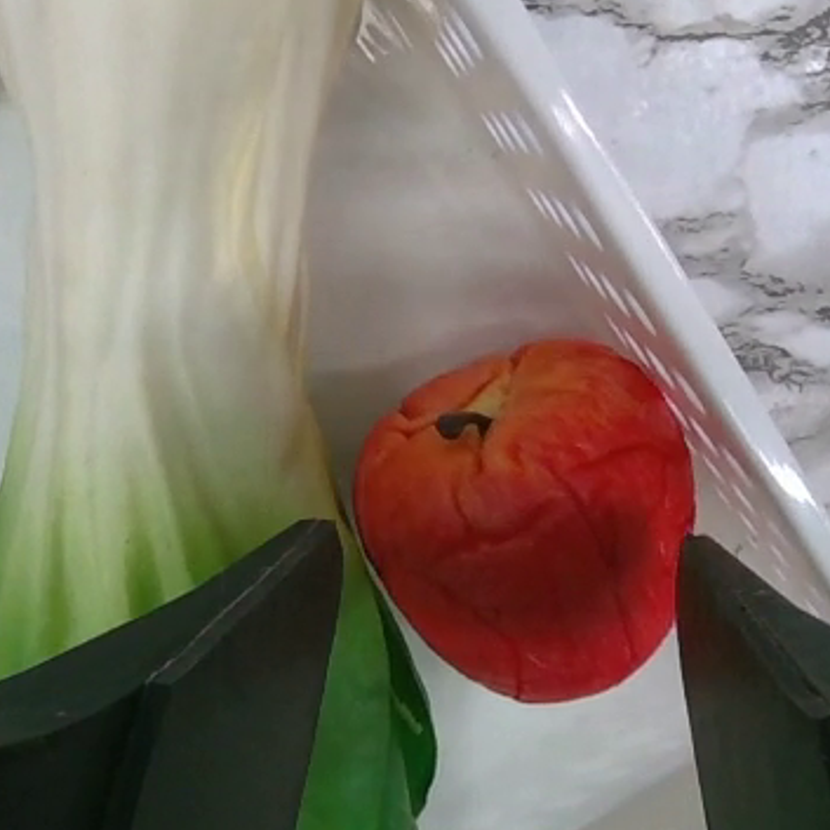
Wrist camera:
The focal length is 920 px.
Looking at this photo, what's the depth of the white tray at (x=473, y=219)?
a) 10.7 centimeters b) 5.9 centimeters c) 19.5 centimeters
c)
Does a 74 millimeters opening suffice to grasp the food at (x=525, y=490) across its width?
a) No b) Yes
b)
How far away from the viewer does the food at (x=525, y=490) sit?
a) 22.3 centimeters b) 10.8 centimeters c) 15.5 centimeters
c)
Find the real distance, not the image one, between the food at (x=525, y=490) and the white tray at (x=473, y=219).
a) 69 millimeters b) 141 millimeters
a)
